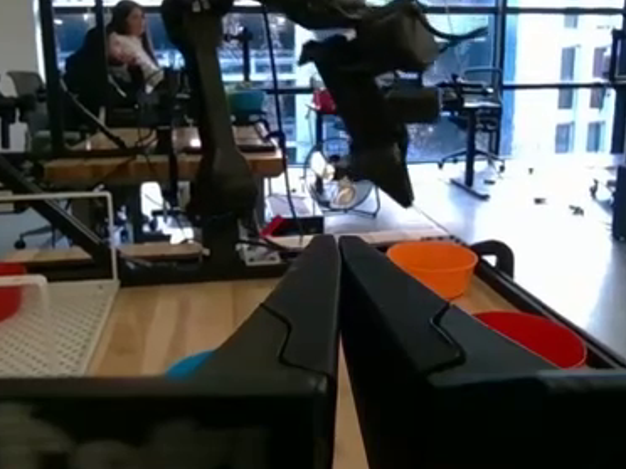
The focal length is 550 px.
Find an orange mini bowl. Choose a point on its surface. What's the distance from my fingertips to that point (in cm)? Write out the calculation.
Where the fingertips would meet: at (349, 264), depth ≈ 10.9 cm
Orange mini bowl: at (440, 261), depth ≈ 77.2 cm
Forward = object depth − fingertip depth = 77.2 − 10.9 = 66.3 cm
Right of the fingertips ≈ 19.1 cm
Down from the fingertips ≈ 10.8 cm
Distance = √(forward² + right² + down²) = √(66.3² + 19.1² + 10.8²) = 69.8 cm
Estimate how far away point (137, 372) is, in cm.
55.1
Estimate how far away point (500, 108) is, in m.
4.981
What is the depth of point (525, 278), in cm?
304.1
